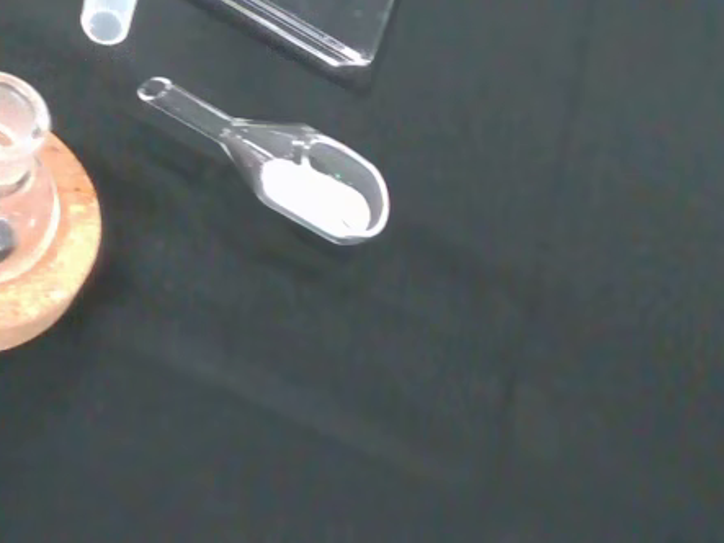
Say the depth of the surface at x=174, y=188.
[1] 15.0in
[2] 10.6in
[1]
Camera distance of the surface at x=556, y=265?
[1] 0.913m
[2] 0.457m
[2]
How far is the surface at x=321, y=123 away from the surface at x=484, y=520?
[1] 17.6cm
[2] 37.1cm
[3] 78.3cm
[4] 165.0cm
[1]
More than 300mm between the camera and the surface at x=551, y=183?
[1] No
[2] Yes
[2]
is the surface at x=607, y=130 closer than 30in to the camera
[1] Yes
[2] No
[1]
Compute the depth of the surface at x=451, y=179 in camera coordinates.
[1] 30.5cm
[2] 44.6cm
[2]
